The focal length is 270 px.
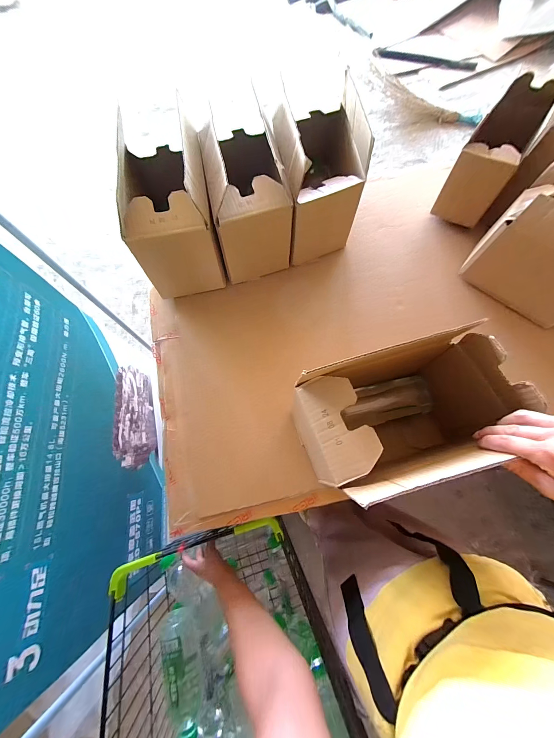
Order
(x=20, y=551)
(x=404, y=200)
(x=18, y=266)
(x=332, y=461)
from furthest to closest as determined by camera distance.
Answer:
(x=404, y=200) → (x=18, y=266) → (x=20, y=551) → (x=332, y=461)

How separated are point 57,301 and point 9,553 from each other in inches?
20.20

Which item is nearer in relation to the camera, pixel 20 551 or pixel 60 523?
pixel 20 551

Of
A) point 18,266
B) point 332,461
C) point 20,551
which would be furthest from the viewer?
point 18,266

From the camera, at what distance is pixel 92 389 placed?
2.348 feet

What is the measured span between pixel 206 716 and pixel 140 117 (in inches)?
105.14

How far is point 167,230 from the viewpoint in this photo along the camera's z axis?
0.419 metres

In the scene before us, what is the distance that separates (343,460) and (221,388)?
0.299m

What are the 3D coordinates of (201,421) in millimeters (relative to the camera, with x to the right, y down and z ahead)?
(-139, 97, 496)

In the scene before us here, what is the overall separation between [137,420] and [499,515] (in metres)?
1.445

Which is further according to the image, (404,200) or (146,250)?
(404,200)

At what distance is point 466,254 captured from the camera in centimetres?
58.6

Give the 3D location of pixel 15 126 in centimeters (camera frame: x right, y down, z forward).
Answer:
(-123.5, -114.7, 127.8)

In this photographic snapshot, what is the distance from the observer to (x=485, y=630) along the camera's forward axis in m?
0.273

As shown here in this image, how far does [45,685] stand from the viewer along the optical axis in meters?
0.496

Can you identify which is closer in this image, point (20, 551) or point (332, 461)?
point (332, 461)

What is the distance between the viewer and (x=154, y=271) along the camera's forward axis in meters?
0.480

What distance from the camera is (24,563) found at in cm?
48.7

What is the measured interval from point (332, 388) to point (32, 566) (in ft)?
2.124

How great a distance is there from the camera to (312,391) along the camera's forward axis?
0.329m

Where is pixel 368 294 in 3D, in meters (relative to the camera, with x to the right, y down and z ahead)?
(0.196, -0.161, 0.579)

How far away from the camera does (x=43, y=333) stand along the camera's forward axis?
22.83 inches

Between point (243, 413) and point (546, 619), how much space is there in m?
0.454
